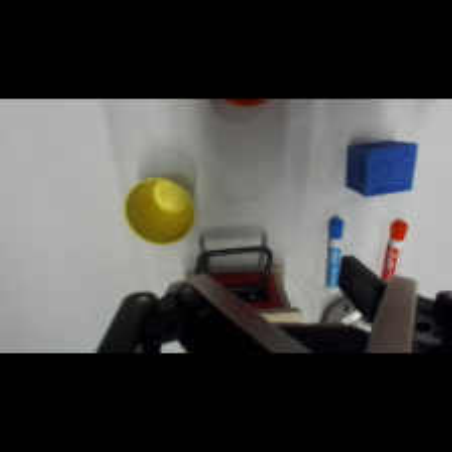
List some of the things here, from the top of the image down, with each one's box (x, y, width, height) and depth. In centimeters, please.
blue cube: [347, 141, 71, 55]; 27.9 cm
yellow cup: [125, 178, 71, 68]; 33.5 cm
blue marker: [327, 218, 18, 75]; 34.4 cm
red marker: [381, 220, 27, 62]; 34.7 cm

